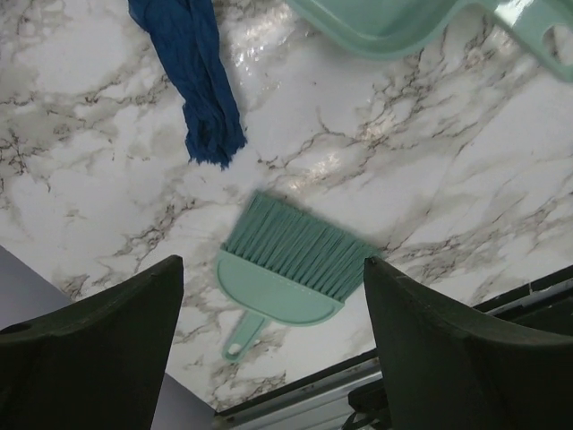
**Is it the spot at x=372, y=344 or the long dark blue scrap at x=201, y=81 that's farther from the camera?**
The spot at x=372, y=344 is the more distant one.

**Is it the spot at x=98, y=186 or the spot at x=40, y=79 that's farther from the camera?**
The spot at x=98, y=186 is the more distant one.

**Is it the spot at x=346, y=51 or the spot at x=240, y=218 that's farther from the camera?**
The spot at x=240, y=218 is the more distant one.

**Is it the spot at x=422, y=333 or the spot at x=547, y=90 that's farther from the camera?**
The spot at x=547, y=90 is the more distant one.

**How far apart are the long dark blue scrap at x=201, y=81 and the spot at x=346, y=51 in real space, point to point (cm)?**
Estimated: 9.2cm.

